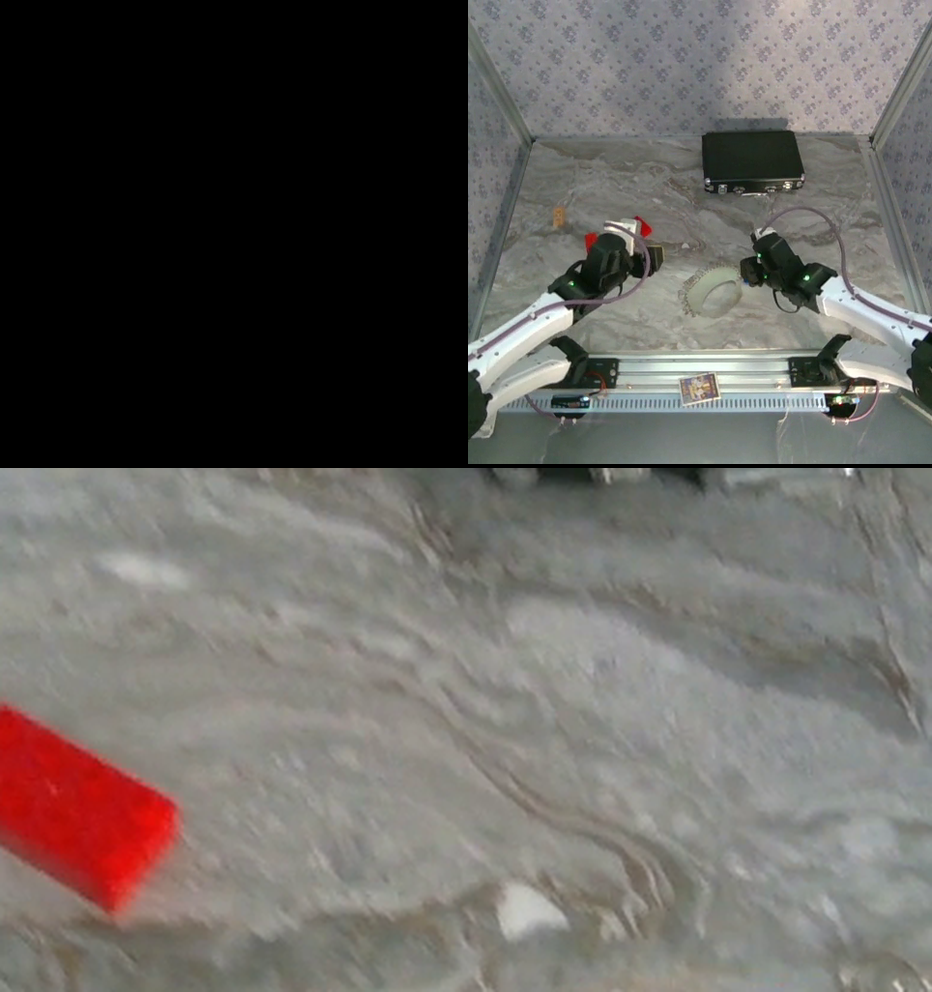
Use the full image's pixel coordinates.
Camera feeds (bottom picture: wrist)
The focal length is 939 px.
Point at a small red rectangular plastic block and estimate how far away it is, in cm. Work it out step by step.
Pixel: (57, 804)
Endpoints: (20, 858), (85, 750)
Size in pixels = √((85 - 20)² + (858 - 750)²) = 126 px
True size ≈ 3.5 cm
Depth = focal length × true size / size in pixels = 939 × 3.5 / 126 = 26.1 cm
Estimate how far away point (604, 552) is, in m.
0.388
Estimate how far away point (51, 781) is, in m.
0.260
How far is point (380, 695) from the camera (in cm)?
32.5
